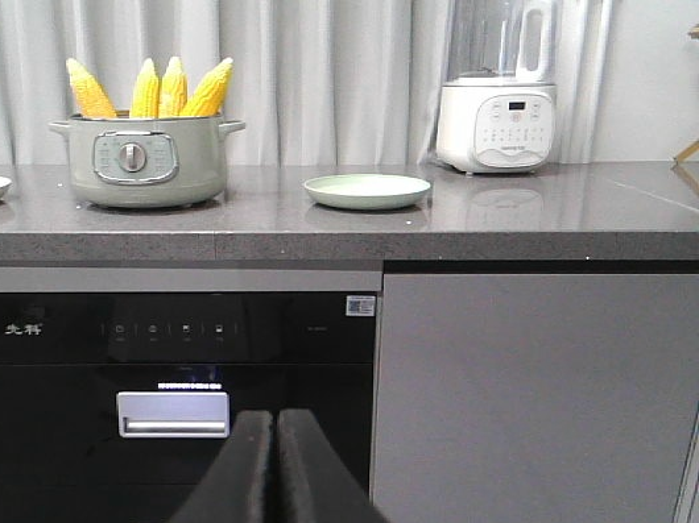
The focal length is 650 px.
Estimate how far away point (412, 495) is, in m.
1.000
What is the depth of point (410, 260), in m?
0.867
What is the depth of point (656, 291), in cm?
87.8
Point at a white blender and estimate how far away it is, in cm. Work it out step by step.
Location: (497, 92)
Opposite edges: (444, 83), (554, 88)
Size in the image = sqrt((554 - 444)^2 + (88 - 83)^2) = 110 px
True size: about 19.9 cm
Depth = focal length * true size / size in the image = 650 * 19.9 / 110 = 117.6 cm
